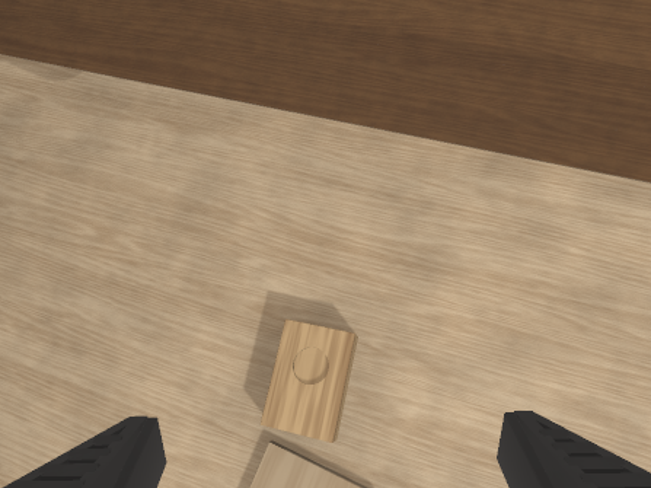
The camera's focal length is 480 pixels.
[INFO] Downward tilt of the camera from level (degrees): 70
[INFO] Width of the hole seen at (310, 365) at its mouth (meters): 0.027
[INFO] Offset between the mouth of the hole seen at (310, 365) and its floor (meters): 0.003
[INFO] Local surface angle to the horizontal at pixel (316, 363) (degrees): 0
